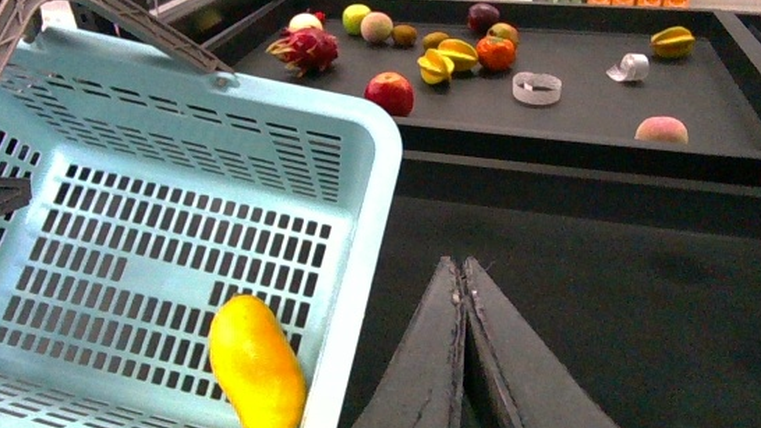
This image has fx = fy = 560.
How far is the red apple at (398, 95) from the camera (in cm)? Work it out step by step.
Actual span ≈ 9.3 cm
Edge pixels: (372, 79), (413, 105)
Apparent span = √((413 - 372)² + (105 - 79)²) = 49 px
Depth = focal length · actual span / apparent span = 560 · 9.3 / 49 = 106.3 cm
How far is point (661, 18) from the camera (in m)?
1.401
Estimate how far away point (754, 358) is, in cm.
59.5
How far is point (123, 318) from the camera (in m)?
0.515
